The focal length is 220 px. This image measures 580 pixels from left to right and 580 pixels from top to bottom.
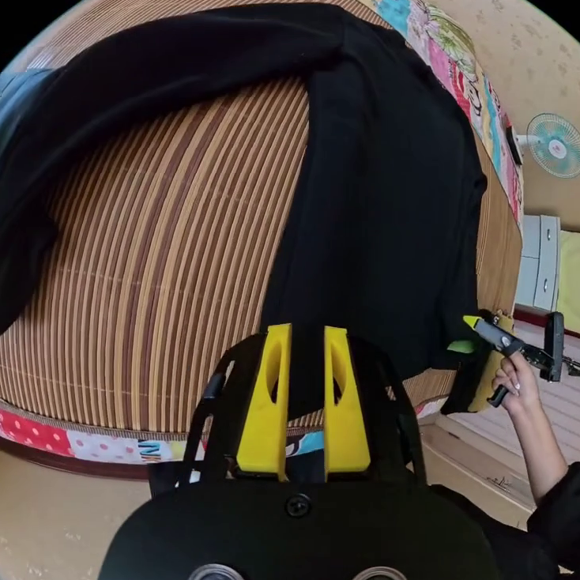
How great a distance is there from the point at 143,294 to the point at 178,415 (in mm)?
142

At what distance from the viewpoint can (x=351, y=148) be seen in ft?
0.809

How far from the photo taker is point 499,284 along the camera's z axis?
644 mm

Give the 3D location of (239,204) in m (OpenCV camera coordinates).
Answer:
(-0.052, -0.088, 0.218)

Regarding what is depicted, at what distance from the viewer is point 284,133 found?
0.745 feet

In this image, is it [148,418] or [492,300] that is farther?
[492,300]

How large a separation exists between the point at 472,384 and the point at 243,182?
798 mm

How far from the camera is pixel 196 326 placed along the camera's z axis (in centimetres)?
21.7

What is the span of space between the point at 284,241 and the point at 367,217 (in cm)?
11.9

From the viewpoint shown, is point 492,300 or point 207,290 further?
point 492,300

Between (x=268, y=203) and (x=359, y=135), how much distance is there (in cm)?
15.5

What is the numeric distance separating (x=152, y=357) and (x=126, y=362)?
3.0 cm

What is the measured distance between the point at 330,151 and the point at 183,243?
0.631ft

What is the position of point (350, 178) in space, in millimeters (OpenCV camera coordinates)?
(70, -139, 252)

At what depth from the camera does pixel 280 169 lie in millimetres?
232

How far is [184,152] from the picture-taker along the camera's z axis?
18.6 cm

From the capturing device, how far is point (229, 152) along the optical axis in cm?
20.5

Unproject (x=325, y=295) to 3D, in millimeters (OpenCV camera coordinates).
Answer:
(41, 6, 255)

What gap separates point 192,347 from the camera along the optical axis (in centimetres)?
21.7

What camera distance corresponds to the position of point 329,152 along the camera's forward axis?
0.239 metres

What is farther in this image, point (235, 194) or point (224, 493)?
point (235, 194)

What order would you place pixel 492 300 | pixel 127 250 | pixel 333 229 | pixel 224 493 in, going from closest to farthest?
pixel 224 493 → pixel 127 250 → pixel 333 229 → pixel 492 300

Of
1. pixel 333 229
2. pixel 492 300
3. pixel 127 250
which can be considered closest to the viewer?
pixel 127 250
